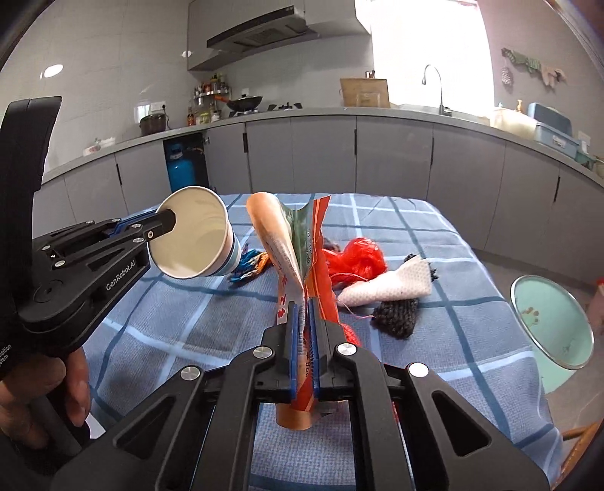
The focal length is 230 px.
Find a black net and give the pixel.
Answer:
(396, 317)

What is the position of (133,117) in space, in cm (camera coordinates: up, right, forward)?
(115.3, -147.0, 142.9)

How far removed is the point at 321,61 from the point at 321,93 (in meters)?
0.301

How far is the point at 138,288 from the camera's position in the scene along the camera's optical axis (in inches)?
11.85

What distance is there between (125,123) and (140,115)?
173 millimetres

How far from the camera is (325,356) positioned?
0.074 metres

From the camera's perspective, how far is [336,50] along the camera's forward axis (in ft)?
4.457

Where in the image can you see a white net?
(389,286)

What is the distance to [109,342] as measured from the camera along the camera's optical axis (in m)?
0.206

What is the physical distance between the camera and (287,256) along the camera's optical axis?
136 mm

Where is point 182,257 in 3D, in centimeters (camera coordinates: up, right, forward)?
(-0.8, -10.0, 18.3)

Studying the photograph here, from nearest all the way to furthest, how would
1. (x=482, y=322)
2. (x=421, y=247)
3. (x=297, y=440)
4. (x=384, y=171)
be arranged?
(x=297, y=440) < (x=482, y=322) < (x=421, y=247) < (x=384, y=171)

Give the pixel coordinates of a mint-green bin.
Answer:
(550,320)

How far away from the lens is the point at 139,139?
1.180m

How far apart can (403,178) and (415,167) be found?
96 millimetres

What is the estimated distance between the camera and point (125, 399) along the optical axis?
147 millimetres

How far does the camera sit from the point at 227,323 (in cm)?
24.9

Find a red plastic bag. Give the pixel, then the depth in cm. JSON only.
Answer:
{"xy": [359, 256], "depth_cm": 28.9}

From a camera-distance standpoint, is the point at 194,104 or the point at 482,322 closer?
the point at 482,322

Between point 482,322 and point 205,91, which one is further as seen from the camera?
point 205,91

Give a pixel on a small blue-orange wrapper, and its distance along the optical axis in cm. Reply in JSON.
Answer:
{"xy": [249, 264], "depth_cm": 31.3}

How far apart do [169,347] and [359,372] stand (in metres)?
0.233
